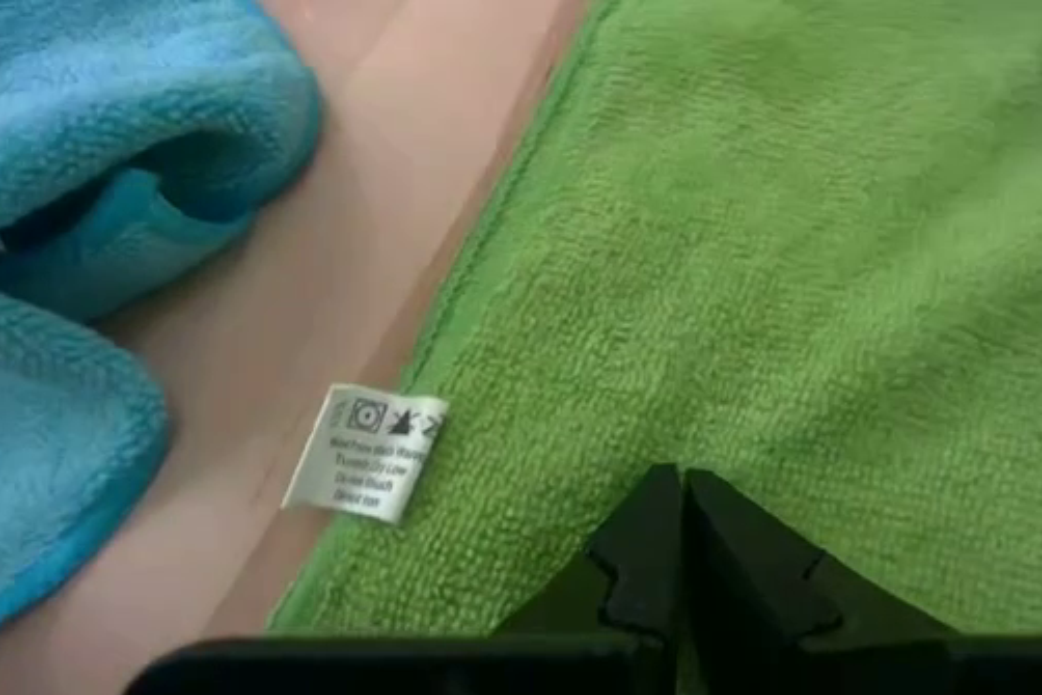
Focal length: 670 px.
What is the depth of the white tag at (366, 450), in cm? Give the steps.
Physical size ~ 2.2 cm
Endpoints: (342, 511), (391, 392)
Apparent size = sqrt((391 - 342)**2 + (511 - 392)**2) = 129 px
Distance = focal length * physical size / apparent size = 670 * 2.2 / 129 = 11.4 cm
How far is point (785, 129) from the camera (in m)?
0.139
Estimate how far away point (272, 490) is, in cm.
11.8
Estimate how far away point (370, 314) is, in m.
0.130
